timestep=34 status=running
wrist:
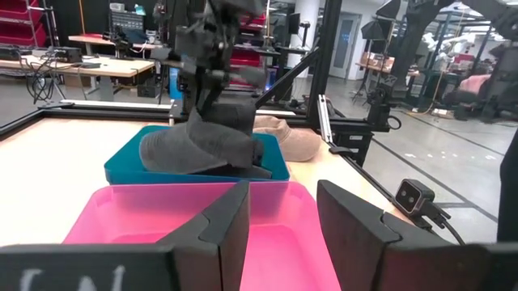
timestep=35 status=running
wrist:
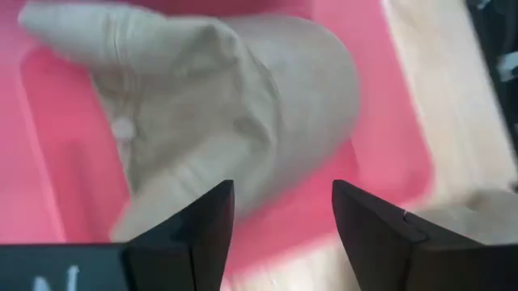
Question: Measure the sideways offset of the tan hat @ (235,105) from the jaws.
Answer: 26 millimetres to the left.

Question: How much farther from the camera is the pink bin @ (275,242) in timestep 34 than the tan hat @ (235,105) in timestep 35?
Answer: 187 millimetres.

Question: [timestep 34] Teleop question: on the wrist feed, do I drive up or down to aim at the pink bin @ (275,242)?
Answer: Down.

